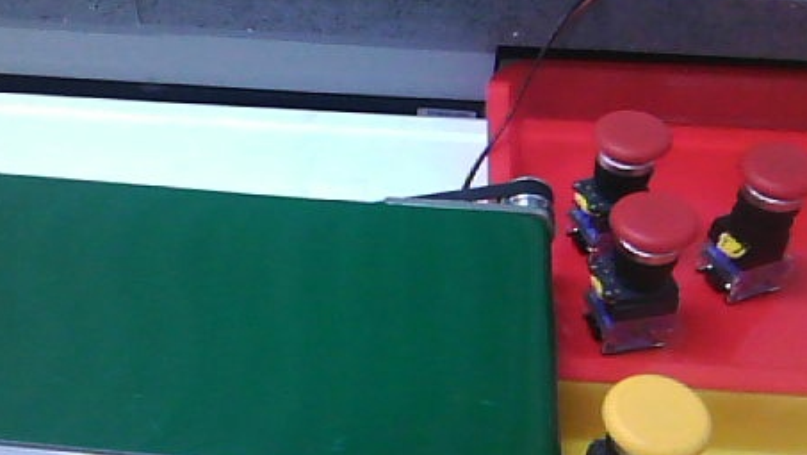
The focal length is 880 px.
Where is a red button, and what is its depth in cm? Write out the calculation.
Pixel: (631, 136)
Edges: (597, 138), (670, 138)
Apparent size = 670 - 597 = 73 px
True size: about 3.4 cm
Distance = focal length * true size / apparent size = 880 * 3.4 / 73 = 41.0 cm
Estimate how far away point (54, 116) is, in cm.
57.5
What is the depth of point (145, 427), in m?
0.324
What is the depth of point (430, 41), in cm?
52.6
